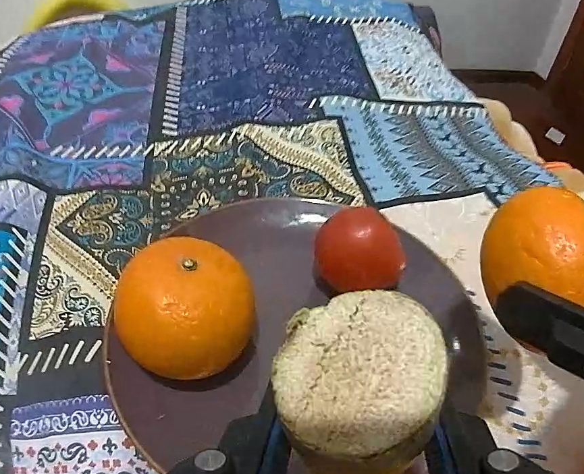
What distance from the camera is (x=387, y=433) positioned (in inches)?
3.32

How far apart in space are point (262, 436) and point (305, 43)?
41.8 centimetres

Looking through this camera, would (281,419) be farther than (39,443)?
No

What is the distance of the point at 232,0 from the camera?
0.469 meters

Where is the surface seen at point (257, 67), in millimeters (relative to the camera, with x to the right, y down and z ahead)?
(-38, -167, 387)

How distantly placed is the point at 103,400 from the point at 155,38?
1.294ft

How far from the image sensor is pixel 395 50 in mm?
434

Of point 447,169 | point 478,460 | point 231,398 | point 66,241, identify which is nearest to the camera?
point 478,460

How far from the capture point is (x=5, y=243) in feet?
0.732

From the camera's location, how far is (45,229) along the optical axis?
25.3 centimetres

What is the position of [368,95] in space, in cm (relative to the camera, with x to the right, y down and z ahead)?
(7.2, -14.1, 38.9)

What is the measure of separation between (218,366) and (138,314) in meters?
0.043

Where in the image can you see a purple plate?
(196, 408)

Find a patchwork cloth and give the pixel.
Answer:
(21,220)

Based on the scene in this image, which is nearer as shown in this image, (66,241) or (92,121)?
(66,241)

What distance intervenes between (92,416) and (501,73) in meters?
2.201

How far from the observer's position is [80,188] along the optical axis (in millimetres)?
284

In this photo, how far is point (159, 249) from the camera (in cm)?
17.9

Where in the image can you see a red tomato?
[360,250]

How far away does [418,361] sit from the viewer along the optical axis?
0.092 metres
